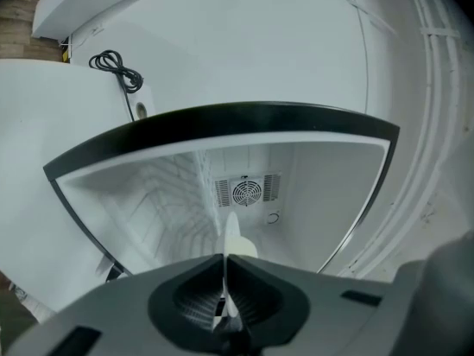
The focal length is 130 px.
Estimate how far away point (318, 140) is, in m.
0.090
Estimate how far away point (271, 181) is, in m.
0.347
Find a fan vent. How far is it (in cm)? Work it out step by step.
Pixel: (247, 193)
Opposite edges: (232, 193), (261, 193)
Apparent size = 261 − 232 = 29 px
Actual size ≈ 8.0 cm
Depth = focal length × actual size ÷ apparent size = 130 × 8.0 ÷ 29 = 35.9 cm
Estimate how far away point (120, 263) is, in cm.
17.6
